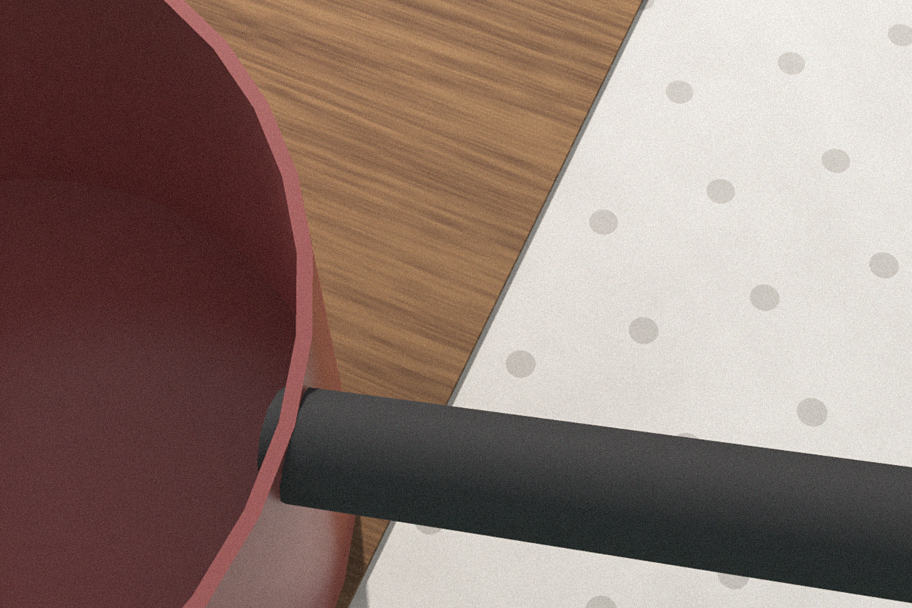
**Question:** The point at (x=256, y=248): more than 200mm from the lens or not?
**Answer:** Yes.

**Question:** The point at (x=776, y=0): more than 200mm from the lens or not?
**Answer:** Yes.

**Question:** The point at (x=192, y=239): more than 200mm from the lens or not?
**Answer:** Yes.

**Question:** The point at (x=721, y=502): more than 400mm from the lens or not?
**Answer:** No.

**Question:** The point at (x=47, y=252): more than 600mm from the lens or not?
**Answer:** No.

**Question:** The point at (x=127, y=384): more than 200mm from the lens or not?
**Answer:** Yes.

